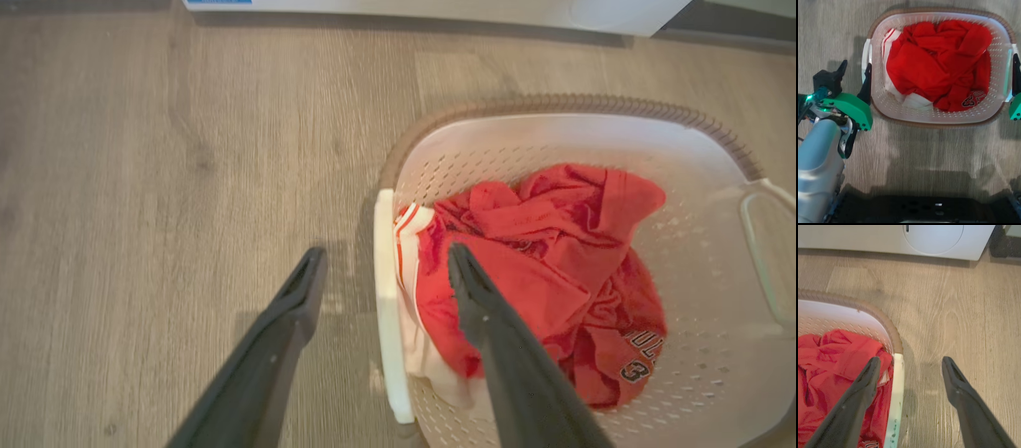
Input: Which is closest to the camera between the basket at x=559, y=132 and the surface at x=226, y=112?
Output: The basket at x=559, y=132.
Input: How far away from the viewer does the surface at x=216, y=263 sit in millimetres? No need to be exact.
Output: 293 millimetres.
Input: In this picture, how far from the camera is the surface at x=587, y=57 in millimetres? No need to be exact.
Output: 437 millimetres.
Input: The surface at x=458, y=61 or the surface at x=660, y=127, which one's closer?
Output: The surface at x=660, y=127.
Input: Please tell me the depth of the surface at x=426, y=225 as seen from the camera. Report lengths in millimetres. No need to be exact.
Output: 277 millimetres.
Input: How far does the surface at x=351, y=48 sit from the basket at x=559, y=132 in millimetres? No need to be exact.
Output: 270 millimetres.
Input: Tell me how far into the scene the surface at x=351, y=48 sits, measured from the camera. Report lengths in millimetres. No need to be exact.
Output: 376 millimetres.
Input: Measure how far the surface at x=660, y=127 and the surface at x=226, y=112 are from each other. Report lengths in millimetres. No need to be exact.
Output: 409 millimetres.
